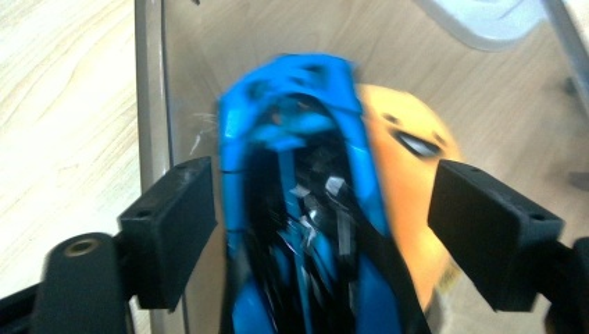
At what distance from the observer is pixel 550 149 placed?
24.3 centimetres

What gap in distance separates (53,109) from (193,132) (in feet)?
0.369

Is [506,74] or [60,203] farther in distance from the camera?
[506,74]

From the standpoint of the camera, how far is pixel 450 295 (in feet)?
0.699

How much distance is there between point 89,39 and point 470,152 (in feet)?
1.068

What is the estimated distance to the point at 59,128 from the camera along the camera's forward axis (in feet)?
0.755

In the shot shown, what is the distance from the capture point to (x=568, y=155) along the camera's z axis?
9.56 inches

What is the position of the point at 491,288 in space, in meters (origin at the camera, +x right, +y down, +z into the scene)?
(0.048, 0.030, 0.074)

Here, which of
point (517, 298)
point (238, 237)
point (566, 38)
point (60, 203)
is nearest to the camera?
point (517, 298)

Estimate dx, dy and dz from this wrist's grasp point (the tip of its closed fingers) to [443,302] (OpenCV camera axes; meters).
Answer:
(0.096, 0.088, 0.098)

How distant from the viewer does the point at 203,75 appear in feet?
0.806

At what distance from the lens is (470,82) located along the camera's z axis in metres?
0.255

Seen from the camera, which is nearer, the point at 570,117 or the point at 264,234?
the point at 264,234

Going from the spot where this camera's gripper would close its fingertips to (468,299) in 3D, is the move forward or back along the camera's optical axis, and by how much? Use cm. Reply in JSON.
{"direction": "forward", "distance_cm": 9.9}

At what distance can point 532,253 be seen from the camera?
2.61 inches

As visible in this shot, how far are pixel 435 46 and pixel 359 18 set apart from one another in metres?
0.071

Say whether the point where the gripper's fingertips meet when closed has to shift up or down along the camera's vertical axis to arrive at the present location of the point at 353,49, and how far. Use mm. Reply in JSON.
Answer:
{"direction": "up", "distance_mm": 108}

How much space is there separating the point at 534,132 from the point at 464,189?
223 millimetres

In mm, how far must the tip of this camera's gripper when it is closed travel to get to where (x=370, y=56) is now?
185

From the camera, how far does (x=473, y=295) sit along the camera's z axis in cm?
21.4

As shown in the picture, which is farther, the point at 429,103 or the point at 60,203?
the point at 429,103

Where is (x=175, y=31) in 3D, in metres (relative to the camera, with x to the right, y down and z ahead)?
(-0.101, -0.115, 0.254)

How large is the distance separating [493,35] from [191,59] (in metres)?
0.256

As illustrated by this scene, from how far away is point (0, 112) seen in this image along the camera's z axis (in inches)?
9.12

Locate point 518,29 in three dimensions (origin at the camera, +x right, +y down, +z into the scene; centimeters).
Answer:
(19.3, -11.8, 25.8)

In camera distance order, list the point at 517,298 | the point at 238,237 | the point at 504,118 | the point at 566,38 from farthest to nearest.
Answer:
the point at 566,38
the point at 504,118
the point at 238,237
the point at 517,298
